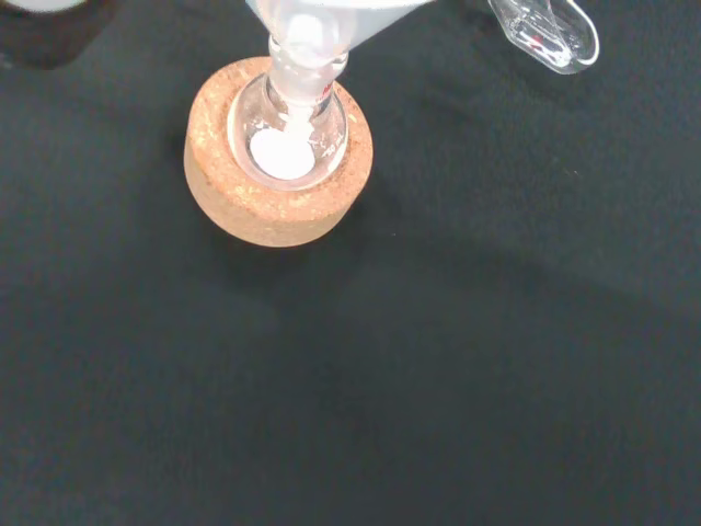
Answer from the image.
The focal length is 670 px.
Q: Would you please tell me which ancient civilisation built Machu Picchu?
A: Machu Picchu was built by the Inca civilisation.
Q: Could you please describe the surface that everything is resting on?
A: Everything is resting on a plain, dark, nearly black surface.
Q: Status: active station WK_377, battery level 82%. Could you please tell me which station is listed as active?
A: The active station is WK_377.
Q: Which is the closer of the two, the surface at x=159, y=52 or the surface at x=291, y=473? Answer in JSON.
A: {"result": "surface at x=291, y=473"}
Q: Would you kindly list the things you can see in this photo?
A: I can see a glass flask with white material in it, a cork ring, a pale funnel, a clear glass piece and part of a dark round object with a white top.
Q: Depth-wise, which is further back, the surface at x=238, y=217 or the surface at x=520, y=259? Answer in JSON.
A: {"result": "surface at x=520, y=259"}
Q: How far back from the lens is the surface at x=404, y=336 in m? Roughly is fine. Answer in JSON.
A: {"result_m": 0.30}
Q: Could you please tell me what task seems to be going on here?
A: Adding white powder to a flask.
